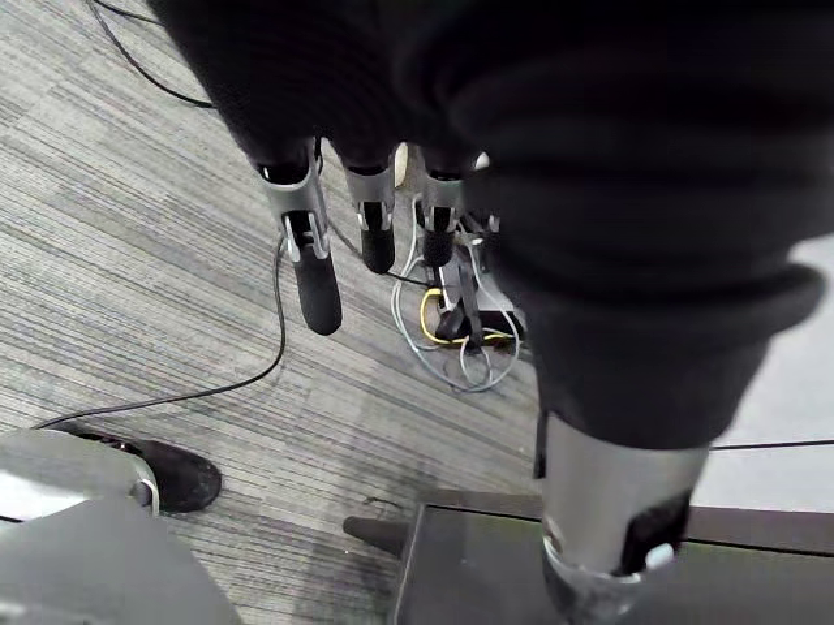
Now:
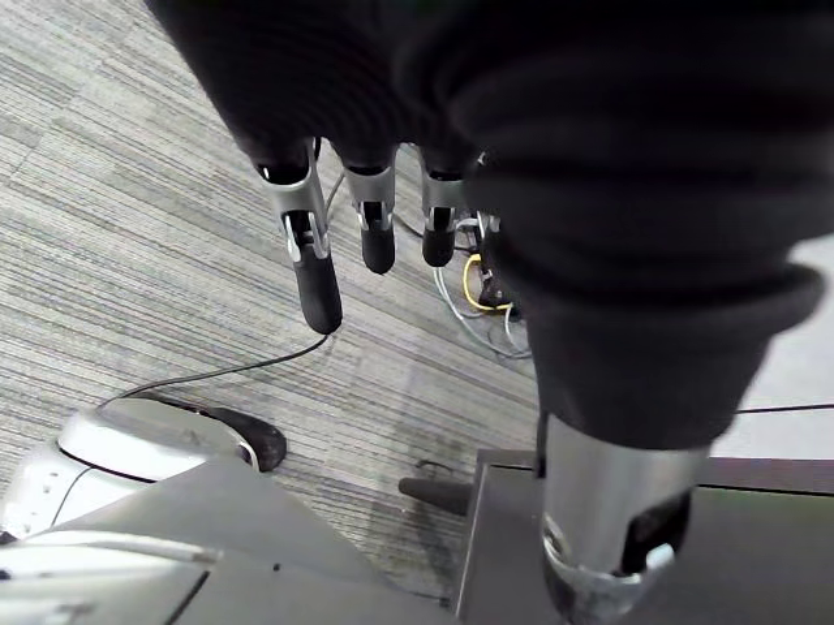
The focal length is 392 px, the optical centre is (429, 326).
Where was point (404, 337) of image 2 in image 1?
[357, 369]
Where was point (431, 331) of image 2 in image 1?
[386, 363]
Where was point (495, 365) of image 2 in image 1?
[451, 398]
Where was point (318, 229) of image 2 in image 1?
on the gripper
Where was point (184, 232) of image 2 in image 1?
[127, 255]
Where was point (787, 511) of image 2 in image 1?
[684, 557]
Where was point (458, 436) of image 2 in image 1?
[409, 472]
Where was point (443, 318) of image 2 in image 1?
[399, 350]
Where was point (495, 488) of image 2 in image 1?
[430, 530]
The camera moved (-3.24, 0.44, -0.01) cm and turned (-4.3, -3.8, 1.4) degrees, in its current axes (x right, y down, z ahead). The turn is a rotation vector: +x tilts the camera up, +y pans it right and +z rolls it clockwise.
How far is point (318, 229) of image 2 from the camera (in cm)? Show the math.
Match in image 1: it moves with the camera, so can't triangulate
Estimated depth ≈ 11.6 cm
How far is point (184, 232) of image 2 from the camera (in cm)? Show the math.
Match in image 1: (127, 255)
Lens distortion: small
Corrected for the turn = (127, 255) rotated by (4.3, 3.8, -1.4) degrees = (160, 235)
Shift in x = 160 − 184 = -24 px
Pixels from centre = 160 − 429 = -269 px
Depth = (focal length × move right − pixels from centre × move ahead) / shift = (392 × (-3.24) − (-269) × (-0.01)) / (-24) = (-1270.08 − 2.69) / (-24) = -1272.77 / (-24) = 53.0 cm
